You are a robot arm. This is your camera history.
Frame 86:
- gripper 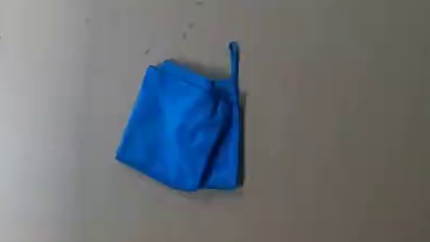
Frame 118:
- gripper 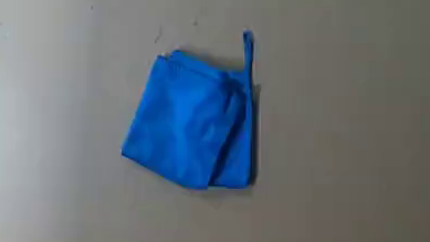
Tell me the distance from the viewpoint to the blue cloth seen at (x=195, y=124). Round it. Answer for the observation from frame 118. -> The camera is 52 cm from the blue cloth seen at (x=195, y=124).
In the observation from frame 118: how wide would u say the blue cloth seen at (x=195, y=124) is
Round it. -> It's about 15 cm across.
